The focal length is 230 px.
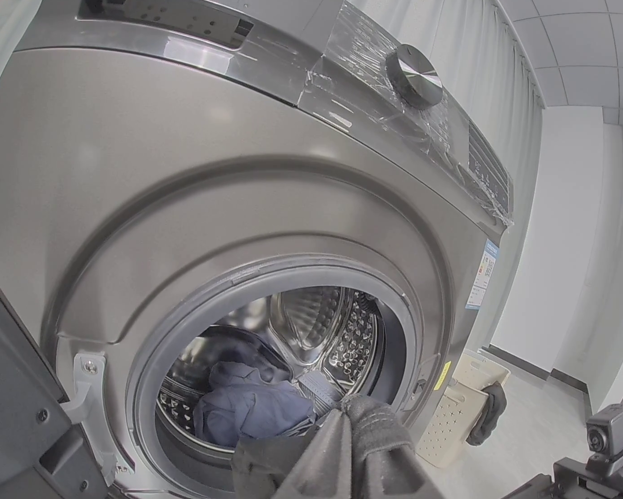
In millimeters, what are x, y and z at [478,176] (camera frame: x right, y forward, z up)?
(194, 231, 94)

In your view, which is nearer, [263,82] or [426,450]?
[263,82]

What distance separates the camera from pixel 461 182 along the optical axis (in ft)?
0.732

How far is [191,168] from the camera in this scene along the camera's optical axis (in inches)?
4.98

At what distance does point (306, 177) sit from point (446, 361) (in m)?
0.337

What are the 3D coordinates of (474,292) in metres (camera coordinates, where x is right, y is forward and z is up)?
(0.242, 0.292, -0.060)

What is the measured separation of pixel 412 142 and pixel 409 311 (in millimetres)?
174

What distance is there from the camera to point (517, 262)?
1.724 m

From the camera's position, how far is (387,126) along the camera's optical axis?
0.559 ft

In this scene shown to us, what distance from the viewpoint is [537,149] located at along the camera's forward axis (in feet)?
5.308

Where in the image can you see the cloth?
[370, 413]

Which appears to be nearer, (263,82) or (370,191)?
(263,82)

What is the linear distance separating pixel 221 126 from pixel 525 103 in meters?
2.607

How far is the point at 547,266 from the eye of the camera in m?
1.486

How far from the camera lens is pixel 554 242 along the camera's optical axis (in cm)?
146.6

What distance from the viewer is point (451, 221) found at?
0.759 feet

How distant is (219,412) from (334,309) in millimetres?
347

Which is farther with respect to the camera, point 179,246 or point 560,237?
point 560,237
